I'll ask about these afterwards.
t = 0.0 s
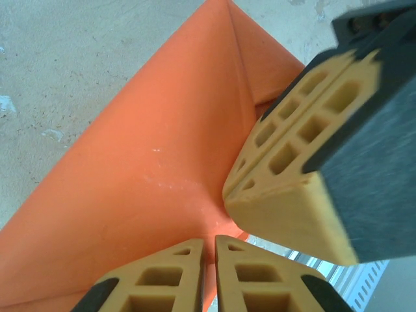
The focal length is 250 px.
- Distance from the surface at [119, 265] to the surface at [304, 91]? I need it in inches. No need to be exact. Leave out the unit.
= 3
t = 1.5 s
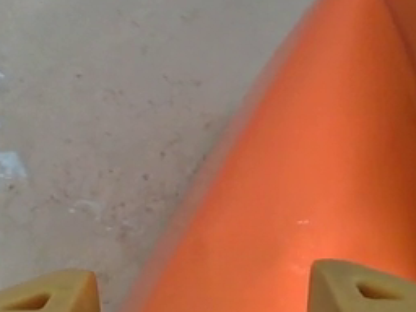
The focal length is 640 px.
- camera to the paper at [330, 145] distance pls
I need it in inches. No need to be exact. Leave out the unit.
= 6
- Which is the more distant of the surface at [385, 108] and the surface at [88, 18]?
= surface at [88, 18]
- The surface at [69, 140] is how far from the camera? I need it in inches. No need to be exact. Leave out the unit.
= 12
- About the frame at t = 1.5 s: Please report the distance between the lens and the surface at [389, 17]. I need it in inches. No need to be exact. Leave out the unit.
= 7
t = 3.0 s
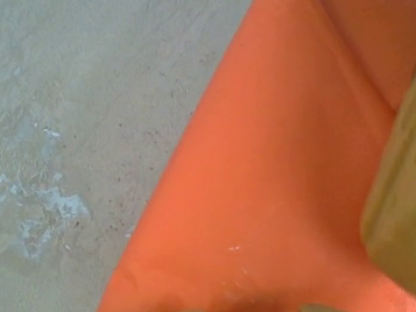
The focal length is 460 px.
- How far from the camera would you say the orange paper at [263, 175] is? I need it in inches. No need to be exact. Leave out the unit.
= 4
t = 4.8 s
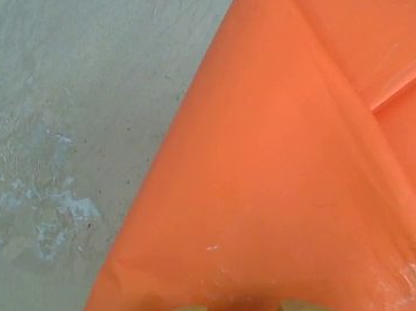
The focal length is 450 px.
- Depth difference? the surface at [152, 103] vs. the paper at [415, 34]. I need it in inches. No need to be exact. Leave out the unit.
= 7
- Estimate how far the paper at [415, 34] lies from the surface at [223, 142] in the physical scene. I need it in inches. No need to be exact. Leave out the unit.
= 2
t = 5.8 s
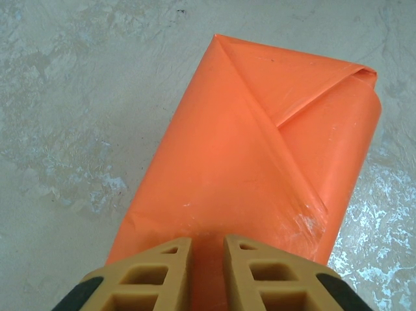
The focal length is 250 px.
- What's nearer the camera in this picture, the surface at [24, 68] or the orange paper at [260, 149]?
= orange paper at [260, 149]
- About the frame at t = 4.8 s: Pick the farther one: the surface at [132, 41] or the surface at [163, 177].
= surface at [132, 41]
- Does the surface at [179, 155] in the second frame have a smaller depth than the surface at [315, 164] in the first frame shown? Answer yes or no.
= No
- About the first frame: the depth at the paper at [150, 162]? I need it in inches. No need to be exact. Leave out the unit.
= 3
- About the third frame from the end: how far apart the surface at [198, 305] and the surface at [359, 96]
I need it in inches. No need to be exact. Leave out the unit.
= 2
